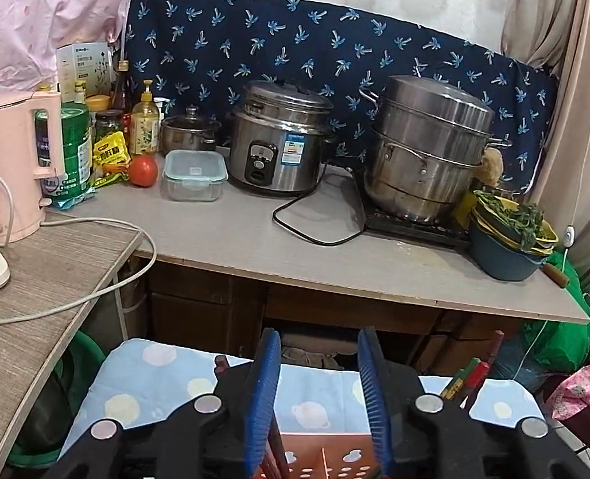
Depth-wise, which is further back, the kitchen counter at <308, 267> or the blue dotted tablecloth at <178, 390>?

kitchen counter

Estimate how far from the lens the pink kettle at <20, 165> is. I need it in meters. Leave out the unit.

0.454

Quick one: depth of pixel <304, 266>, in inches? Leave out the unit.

25.5

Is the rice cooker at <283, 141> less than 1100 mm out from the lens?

Yes.

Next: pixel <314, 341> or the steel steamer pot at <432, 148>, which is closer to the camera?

steel steamer pot at <432, 148>

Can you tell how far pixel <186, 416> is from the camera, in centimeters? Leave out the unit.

7.3

